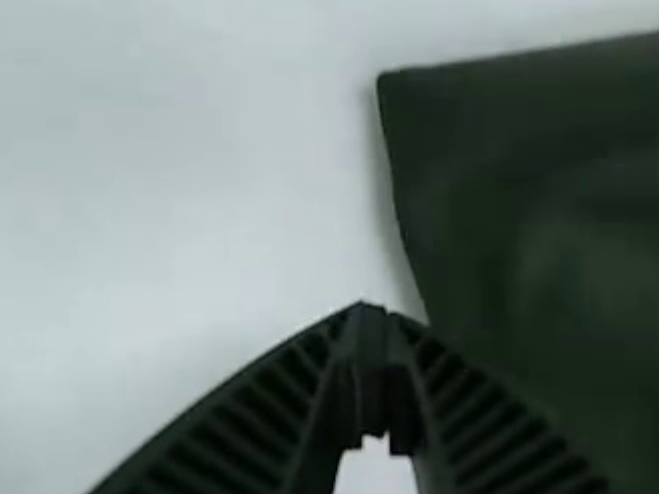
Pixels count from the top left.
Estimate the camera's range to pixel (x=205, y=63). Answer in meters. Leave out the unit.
0.169
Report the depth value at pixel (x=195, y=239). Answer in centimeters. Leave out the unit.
18.1
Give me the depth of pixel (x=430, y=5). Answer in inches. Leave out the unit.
6.4
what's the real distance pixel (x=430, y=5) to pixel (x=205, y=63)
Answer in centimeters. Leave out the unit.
4.3
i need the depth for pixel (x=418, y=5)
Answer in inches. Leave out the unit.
6.4
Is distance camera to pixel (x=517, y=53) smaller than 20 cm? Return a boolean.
true
